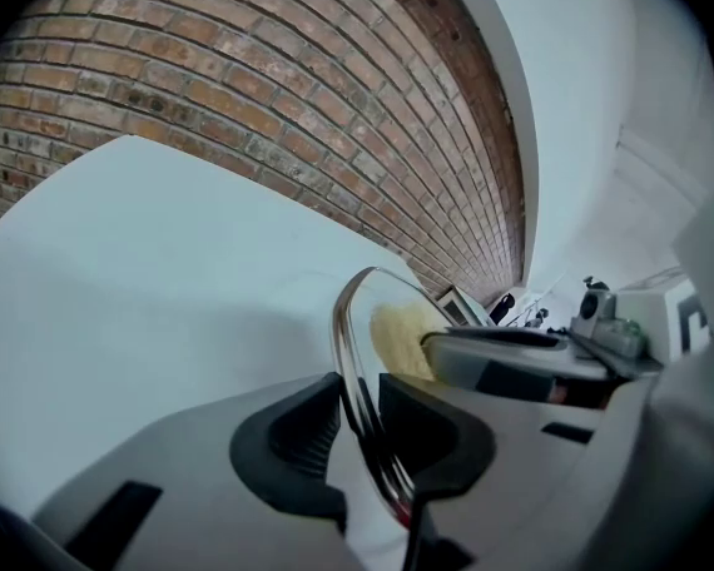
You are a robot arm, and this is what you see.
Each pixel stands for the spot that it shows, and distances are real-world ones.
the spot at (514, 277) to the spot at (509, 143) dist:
84 in
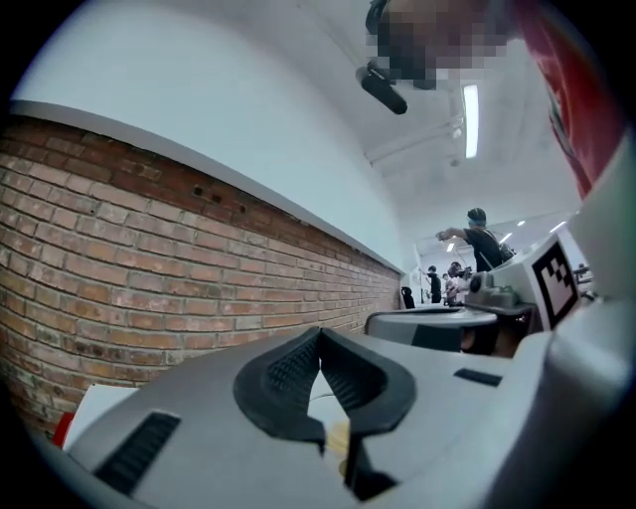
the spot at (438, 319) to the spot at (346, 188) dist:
47 in
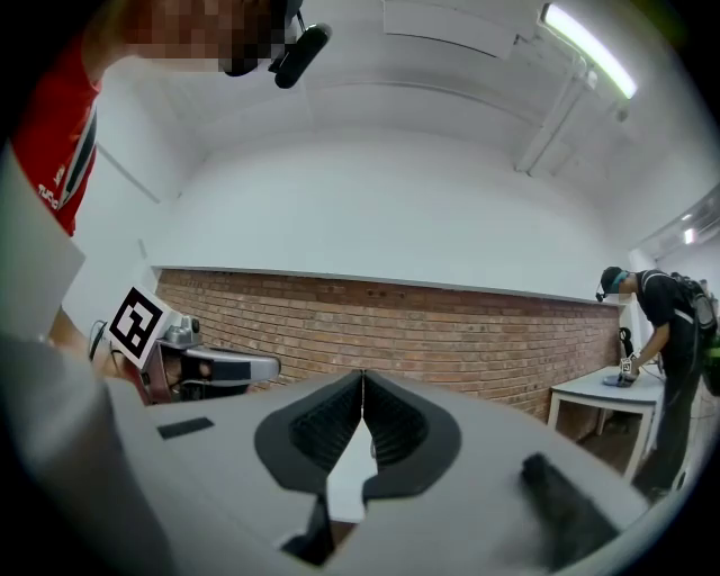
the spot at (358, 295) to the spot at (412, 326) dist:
15 in
